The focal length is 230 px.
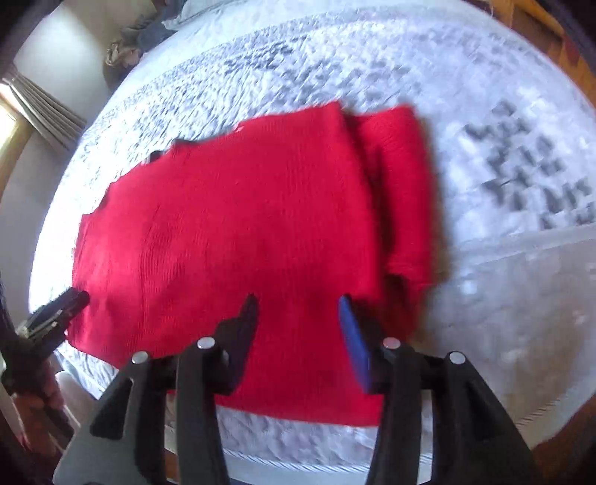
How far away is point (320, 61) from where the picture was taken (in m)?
0.265

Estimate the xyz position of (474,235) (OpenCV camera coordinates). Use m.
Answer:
(0.123, -0.006, 0.125)

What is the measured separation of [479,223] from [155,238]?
273 mm

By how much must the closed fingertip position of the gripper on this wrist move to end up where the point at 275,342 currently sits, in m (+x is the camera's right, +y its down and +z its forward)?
(-0.015, 0.024, 0.003)

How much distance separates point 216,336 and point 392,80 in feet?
0.959

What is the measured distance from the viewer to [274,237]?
159mm

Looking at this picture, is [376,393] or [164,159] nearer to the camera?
[376,393]

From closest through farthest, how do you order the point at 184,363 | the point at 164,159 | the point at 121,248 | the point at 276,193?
the point at 184,363 → the point at 276,193 → the point at 121,248 → the point at 164,159

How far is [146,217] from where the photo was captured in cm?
20.8

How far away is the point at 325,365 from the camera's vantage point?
12.3 cm

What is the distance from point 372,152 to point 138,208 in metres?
0.260

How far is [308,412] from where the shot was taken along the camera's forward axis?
0.114 metres

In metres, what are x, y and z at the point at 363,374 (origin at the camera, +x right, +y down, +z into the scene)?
(0.023, 0.046, 0.070)

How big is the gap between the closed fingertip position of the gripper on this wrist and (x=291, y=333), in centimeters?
1.9

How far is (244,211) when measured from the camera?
6.86 inches

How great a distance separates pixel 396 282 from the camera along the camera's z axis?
0.409 feet

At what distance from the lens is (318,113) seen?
0.662 feet

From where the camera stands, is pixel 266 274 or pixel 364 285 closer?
pixel 364 285

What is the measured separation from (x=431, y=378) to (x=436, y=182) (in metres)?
0.136

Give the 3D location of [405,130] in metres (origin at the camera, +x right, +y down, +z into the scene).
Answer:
(0.083, -0.089, 0.147)

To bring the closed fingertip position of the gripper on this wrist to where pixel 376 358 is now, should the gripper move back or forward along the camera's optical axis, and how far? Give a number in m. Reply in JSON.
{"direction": "back", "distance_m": 0.060}

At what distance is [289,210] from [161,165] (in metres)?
0.207

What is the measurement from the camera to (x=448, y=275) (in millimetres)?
126

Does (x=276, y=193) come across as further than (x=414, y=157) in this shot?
Yes

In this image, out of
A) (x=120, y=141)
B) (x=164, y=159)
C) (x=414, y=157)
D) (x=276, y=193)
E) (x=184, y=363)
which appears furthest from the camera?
(x=120, y=141)

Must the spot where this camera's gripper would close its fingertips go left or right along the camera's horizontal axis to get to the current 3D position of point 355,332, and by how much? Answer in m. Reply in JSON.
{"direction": "right", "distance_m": 0.022}

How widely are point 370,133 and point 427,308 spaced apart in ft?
0.451
